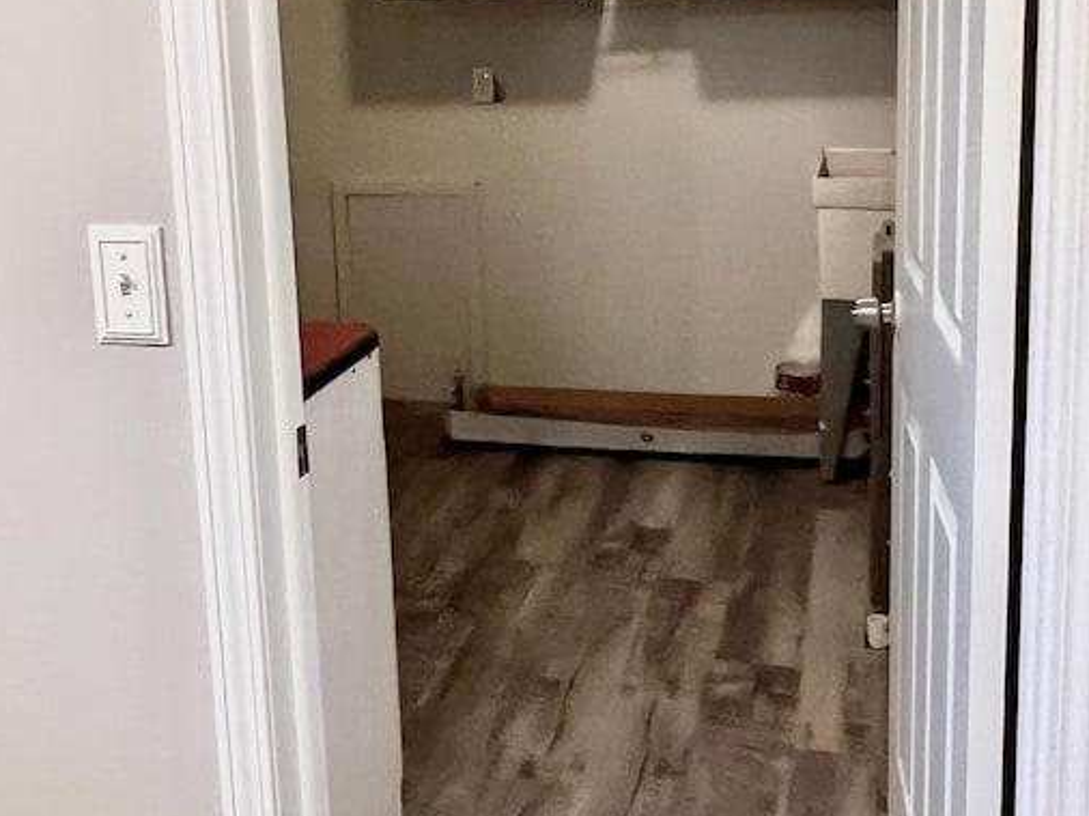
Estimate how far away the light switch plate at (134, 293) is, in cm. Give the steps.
Edge pixels: (123, 224), (134, 346)
Physical size ≈ 12.7 cm
Size in pixels = √((134 − 123)² + (346 − 224)²) = 122 px
Focal length ≈ 1420 px
Depth = focal length × physical size ÷ size in pixels = 1420 × 12.7 ÷ 122 = 147.8 cm
